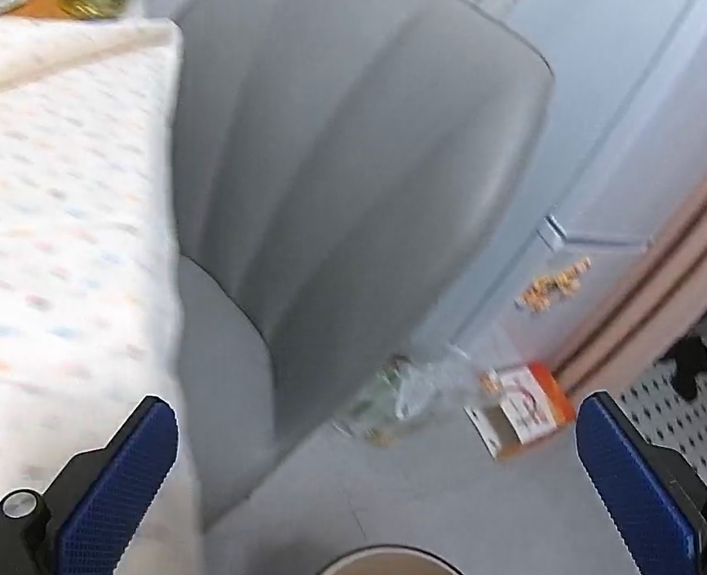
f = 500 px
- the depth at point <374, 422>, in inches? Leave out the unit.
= 42.1
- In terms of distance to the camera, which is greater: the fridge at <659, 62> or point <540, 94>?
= fridge at <659, 62>
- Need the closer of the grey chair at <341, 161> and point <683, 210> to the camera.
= grey chair at <341, 161>
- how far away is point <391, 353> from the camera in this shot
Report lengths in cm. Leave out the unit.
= 46.5
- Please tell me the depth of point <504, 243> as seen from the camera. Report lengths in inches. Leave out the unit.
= 39.8
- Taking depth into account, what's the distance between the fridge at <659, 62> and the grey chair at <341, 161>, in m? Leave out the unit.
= 0.600
